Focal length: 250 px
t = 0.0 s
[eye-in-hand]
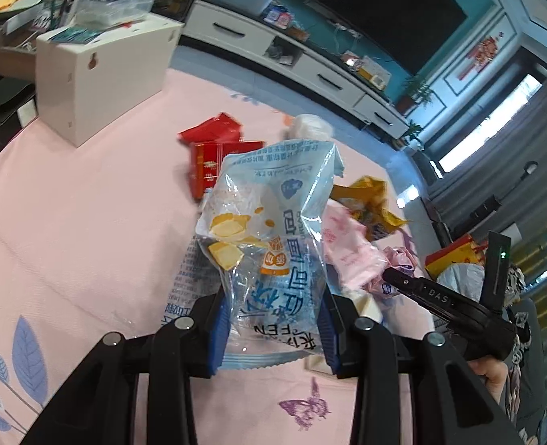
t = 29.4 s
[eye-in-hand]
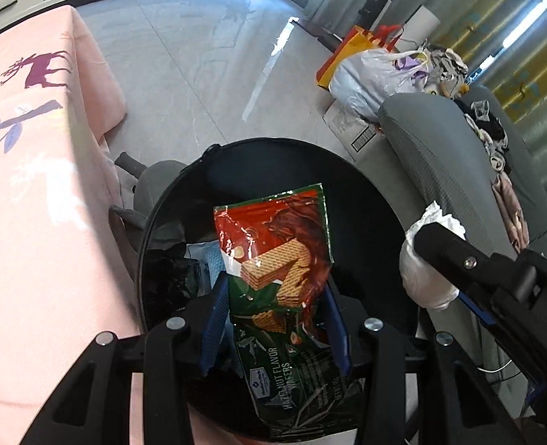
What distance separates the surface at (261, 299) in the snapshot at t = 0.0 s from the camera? about 10 centimeters
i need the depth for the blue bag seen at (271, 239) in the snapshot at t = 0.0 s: about 11 centimeters
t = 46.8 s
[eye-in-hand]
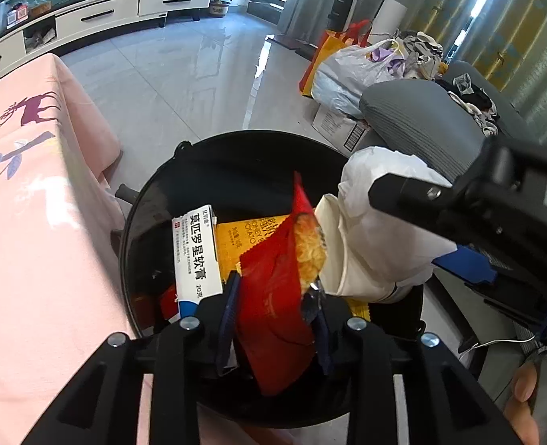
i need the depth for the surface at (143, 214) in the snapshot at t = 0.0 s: about 22 centimeters
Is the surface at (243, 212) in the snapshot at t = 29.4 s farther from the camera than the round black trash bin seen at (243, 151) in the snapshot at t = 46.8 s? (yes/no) no
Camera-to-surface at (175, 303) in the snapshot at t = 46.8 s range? about 18 centimeters
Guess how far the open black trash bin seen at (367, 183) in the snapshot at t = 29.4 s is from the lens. about 21 centimeters
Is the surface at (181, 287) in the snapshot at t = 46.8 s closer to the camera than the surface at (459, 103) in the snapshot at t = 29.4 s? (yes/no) yes
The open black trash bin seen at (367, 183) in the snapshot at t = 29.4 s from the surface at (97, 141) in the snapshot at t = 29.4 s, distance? about 62 centimeters
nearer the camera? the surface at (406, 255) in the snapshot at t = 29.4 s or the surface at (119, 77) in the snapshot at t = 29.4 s the surface at (406, 255) in the snapshot at t = 29.4 s
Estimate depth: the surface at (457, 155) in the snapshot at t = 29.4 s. about 44 centimeters
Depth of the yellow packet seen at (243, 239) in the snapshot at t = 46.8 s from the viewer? about 20 centimeters
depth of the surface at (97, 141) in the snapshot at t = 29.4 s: about 48 centimeters
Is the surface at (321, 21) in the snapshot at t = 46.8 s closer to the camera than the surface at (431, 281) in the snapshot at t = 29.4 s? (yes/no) no
